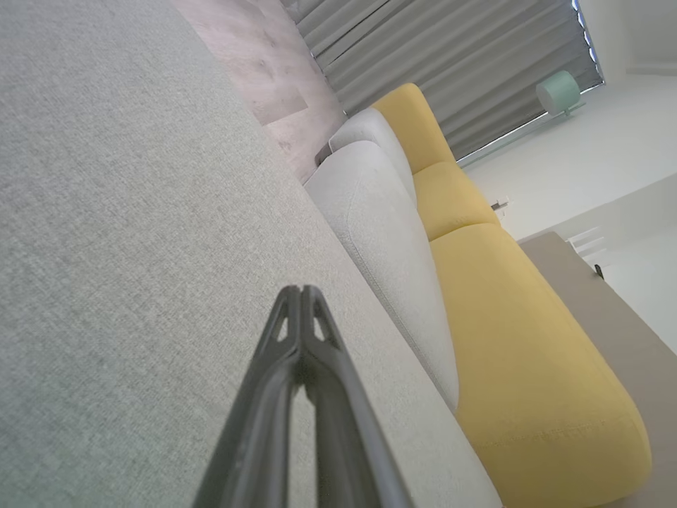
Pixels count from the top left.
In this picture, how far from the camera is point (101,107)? approx. 7.0 inches
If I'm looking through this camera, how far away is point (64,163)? approx. 5.6 inches
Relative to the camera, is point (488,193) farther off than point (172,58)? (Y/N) Y
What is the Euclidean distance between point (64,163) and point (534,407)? approx. 36.9 inches
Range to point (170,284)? approx. 6.5 inches
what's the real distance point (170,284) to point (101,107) approx. 4.2 inches
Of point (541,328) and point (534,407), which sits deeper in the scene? point (541,328)
